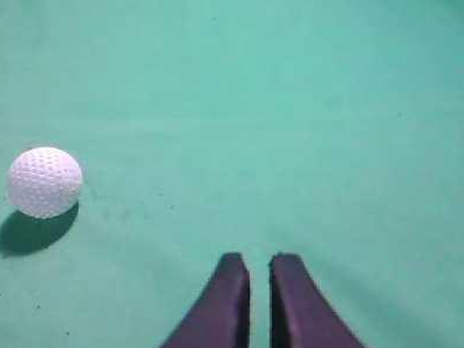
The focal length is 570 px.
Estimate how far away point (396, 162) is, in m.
0.345
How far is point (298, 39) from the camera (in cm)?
47.7
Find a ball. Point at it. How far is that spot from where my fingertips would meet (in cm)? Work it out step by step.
Where the fingertips would meet: pixel (253, 248), depth ≈ 12.1 cm
Ball: pixel (43, 184), depth ≈ 30.4 cm
Forward = object depth − fingertip depth = 30.4 − 12.1 = 18.3 cm
Right of the fingertips ≈ -11.2 cm
Down from the fingertips ≈ 0.5 cm
Total distance = √(forward² + right² + down²) = √(18.3² + (-11.2)² + 0.5²) = 21.5 cm
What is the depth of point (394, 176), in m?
0.334
